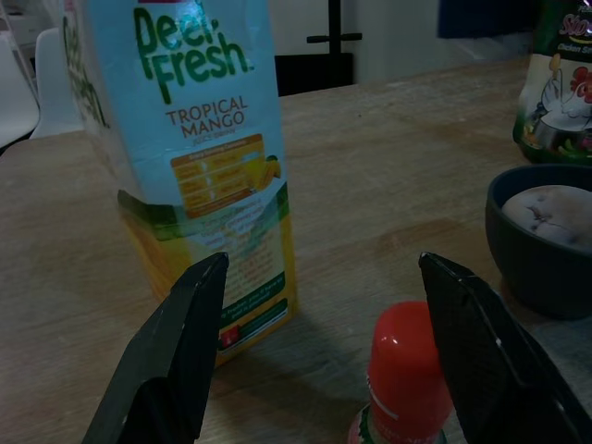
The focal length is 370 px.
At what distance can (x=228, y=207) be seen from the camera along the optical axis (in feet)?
0.54

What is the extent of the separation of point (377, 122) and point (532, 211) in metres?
0.34

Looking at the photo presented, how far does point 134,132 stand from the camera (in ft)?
0.43

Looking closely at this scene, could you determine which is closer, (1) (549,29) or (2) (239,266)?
(2) (239,266)

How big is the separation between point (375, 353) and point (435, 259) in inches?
1.50

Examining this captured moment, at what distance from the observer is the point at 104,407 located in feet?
0.20

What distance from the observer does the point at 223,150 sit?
151 mm

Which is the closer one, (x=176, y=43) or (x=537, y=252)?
(x=176, y=43)

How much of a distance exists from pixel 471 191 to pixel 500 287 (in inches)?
4.94

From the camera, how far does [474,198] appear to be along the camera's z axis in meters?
0.34

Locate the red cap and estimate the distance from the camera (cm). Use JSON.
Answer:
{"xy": [403, 375], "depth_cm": 11.0}

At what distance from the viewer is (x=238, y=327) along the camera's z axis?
20.4cm

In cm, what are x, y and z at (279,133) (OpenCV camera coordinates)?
(-0.9, -4.0, 16.7)

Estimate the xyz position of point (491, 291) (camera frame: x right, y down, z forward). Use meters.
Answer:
(0.044, 0.016, 0.084)

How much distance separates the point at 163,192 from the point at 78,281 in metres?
0.19

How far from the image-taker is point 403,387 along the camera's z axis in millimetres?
112

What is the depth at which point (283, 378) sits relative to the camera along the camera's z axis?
0.20 m

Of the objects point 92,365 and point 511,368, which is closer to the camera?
point 511,368
